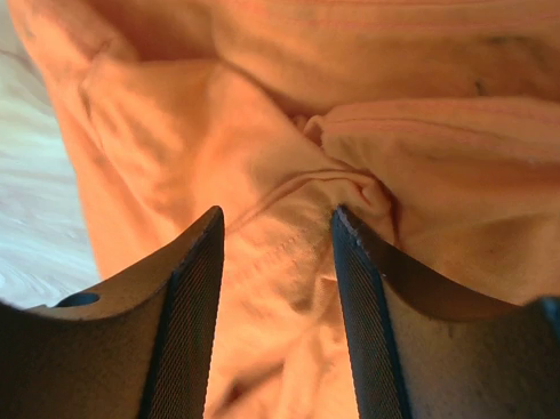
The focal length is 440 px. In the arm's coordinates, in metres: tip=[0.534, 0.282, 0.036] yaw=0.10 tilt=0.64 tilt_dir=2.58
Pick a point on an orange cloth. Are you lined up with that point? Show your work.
Orange cloth: at (446, 80)
Spot straight below the gripper: (279, 213)
Gap right in the image ≈ 0.044 m
Gap up in the image ≈ 0.052 m
Image right, in the arm's axes = (cos(yaw), sin(yaw)) = (cos(0.10), sin(0.10)) = (0.995, 0.100)
Image up, in the arm's axes = (-sin(yaw), cos(yaw)) = (-0.100, 0.995)
Move = gap right × image right + gap up × image up = 0.044 × (0.995, 0.100) + 0.052 × (-0.100, 0.995) = (0.039, 0.056) m
Target = tip + move = (0.534, 0.282) + (0.039, 0.056) = (0.573, 0.338) m
Distance to move = √(0.039² + 0.056²) = 0.068 m
Lined up (within 0.02 m)? 0.068 ≥ 0.02, so no
